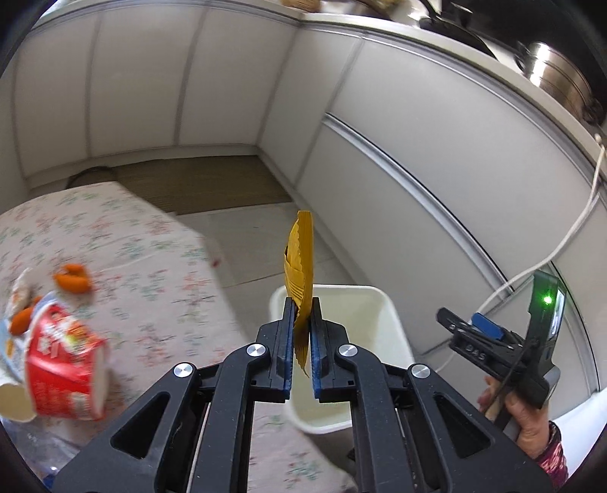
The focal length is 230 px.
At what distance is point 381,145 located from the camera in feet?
1.794

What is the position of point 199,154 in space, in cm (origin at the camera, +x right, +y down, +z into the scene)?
(-48.2, -43.4, 94.8)

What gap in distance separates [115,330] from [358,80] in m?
0.783

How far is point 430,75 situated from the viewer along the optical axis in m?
0.378

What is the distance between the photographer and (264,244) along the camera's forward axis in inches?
29.92

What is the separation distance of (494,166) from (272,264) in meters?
0.651

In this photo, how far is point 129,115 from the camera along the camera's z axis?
0.596 m

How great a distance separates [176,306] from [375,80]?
27.07 inches

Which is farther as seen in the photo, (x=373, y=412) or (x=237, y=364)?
(x=237, y=364)

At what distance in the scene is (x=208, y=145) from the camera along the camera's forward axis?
933 mm

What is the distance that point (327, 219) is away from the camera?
2.547ft

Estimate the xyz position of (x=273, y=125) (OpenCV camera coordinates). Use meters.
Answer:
(-0.132, -0.542, 0.930)

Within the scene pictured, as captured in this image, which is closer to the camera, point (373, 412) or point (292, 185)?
point (373, 412)

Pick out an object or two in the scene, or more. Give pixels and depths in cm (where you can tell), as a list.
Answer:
- yellow ridged wrapper (300,266)
- red instant-noodle cup (65,364)
- white plastic bin (391,315): 39.0 cm
- floral-clothed counter (125,243): 29.4 cm

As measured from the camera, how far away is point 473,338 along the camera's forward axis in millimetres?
160

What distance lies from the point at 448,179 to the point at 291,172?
608 mm

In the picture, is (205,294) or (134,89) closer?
(205,294)

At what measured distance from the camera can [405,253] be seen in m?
0.559
